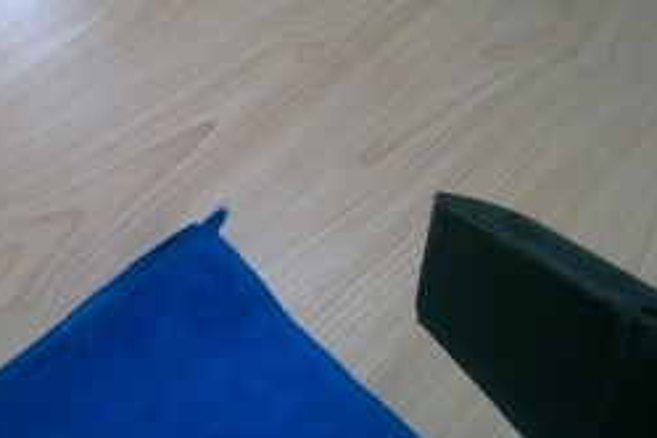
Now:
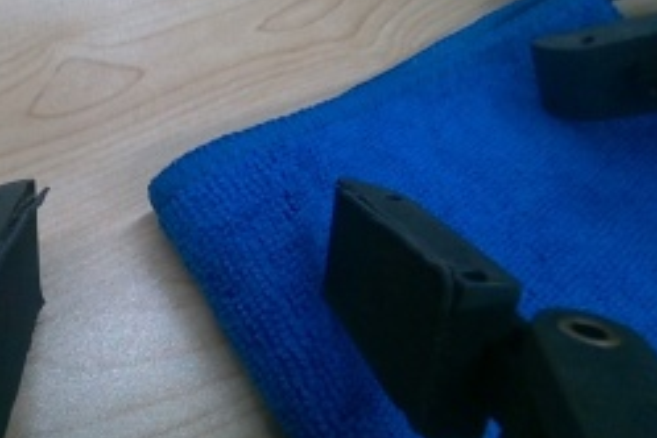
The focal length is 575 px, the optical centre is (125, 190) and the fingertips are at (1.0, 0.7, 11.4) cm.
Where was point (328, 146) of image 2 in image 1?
out of view
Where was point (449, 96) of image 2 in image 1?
[90, 356]
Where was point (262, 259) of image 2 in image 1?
out of view
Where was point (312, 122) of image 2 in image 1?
out of view
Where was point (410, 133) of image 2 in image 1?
[40, 411]
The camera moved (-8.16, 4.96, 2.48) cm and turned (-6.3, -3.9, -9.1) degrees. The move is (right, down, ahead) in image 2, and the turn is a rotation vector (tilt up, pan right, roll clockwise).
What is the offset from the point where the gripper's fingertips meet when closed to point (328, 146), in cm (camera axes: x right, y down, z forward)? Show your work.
Same point in image 1: out of view, so can't triangulate
Depth by eye ≈ 11.7 cm
Right of the camera = (x − centre x) × depth / focal length = (328 − 125) × 11.7 / 575 = 4.1 cm
Down from the camera = (y − centre y) × depth / focal length = (146 − 190) × 11.7 / 575 = -0.9 cm
Offset = (right, down, depth) − fingertips = (4.1, -0.9, 11.7) − (1.0, 0.7, 11.4) = (3.1, -1.6, 0.3) cm
Would closing now pinch that exact spot? maybe
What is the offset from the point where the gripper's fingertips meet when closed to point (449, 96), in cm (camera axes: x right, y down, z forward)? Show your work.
Same point in image 1: (90, 356)
Lens distortion: small
Without the rotation = (90, 356) rotated by (6.3, 3.9, 9.1) degrees = (109, 285)
Disparity in x = 109 − 449 = -340 px
Pixels from centre = 109 − 125 = -16 px
Depth = (focal length × move right − pixels from centre × move ahead) / disparity = (575 × (-8.16) − (-16) × 2.48) / (-340) = (-4692 − (-39.68)) / (-340) = -4652.32 / (-340) = 13.7 cm
Right of the camera = (x − centre x) × depth / focal length = (449 − 125) × 13.7 / 575 = 7.7 cm
Down from the camera = (y − centre y) × depth / focal length = (96 − 190) × 13.7 / 575 = -2.2 cm
Offset = (right, down, depth) − fingertips = (7.7, -2.2, 13.7) − (1.0, 0.7, 11.4) = (6.7, -2.9, 2.3) cm
Would closing now pinch that exact spot? no
